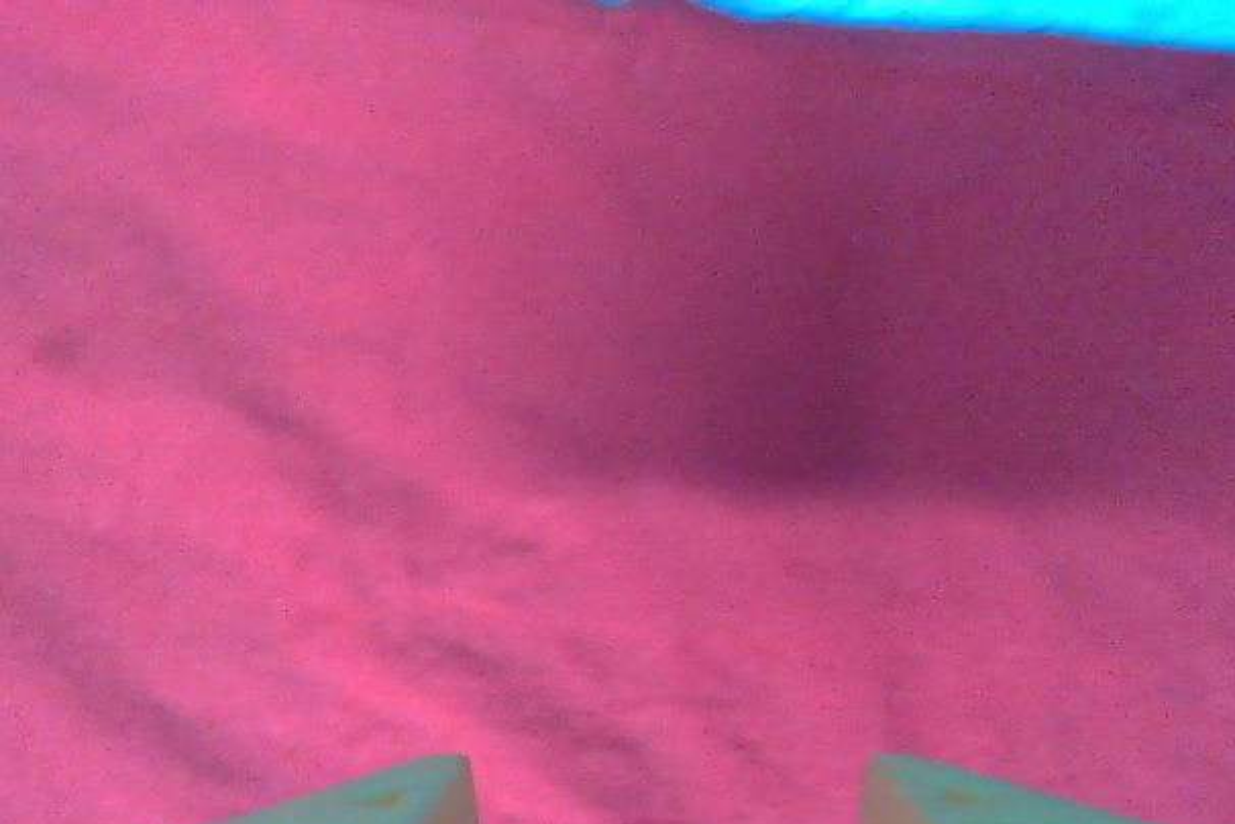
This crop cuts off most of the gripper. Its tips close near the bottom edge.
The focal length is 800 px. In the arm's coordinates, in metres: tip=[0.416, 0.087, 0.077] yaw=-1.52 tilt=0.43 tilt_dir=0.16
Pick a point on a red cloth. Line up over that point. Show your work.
Red cloth: at (667, 408)
Spot straight below the gripper: (682, 663)
Offset right in the picture: about -0.002 m
Offset up in the picture: about 0.050 m
Picture right, in the arm's axes = (cos(yaw), sin(yaw)) = (cos(-1.52), sin(-1.52)) = (0.051, -0.999)
Picture up, in the arm's axes = (-sin(yaw), cos(yaw)) = (0.999, 0.051)
Move = offset right * picture right + offset up * picture up = -0.002 * (0.051, -0.999) + 0.050 * (0.999, 0.051) = (0.050, 0.005) m
New position = tip + move = (0.416, 0.087) + (0.050, 0.005) = (0.466, 0.092) m
Distance to move = sqrt(0.050^2 + 0.005^2) = 0.050 m
Already lined up (within 0.02 m)? 0.050 >= 0.02, so no
